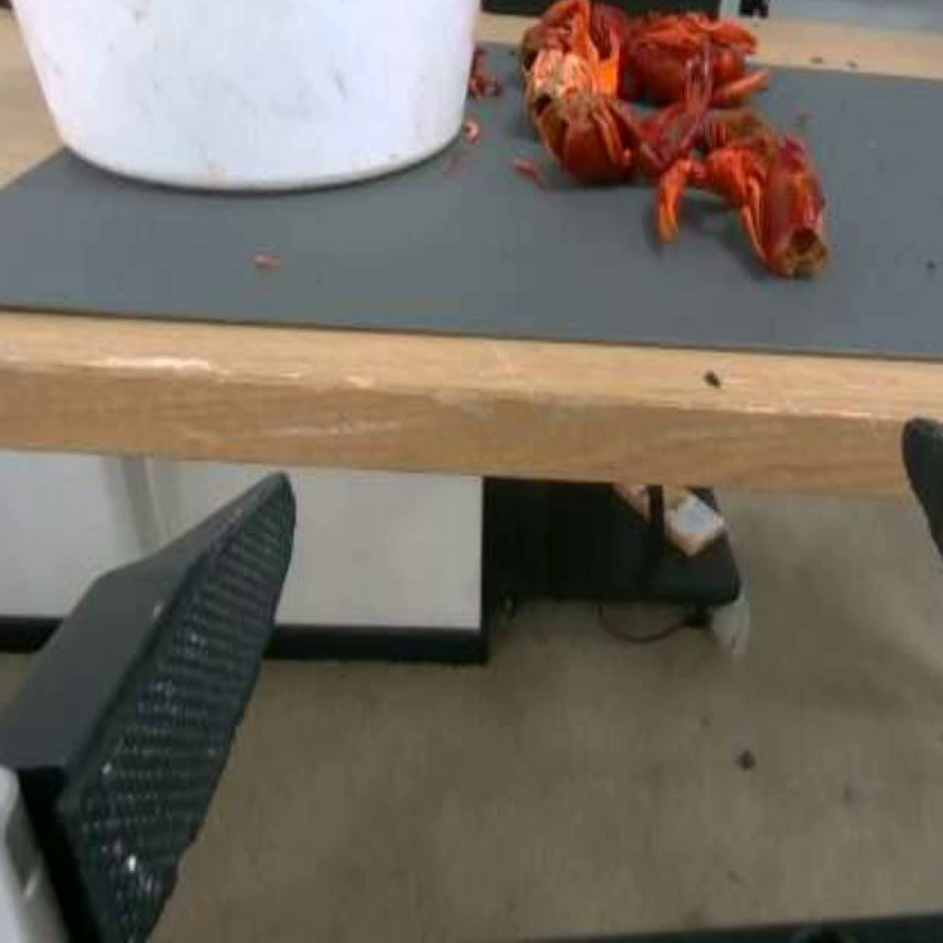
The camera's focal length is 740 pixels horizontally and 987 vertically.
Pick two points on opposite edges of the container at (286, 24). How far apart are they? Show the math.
Actual span ≈ 18.0 cm
Edges: (20, 24), (473, 24)
Span in the image = 473 - 20 = 453 px
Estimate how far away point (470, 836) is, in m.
0.977
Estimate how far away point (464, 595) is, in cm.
114.1
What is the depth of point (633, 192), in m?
0.323
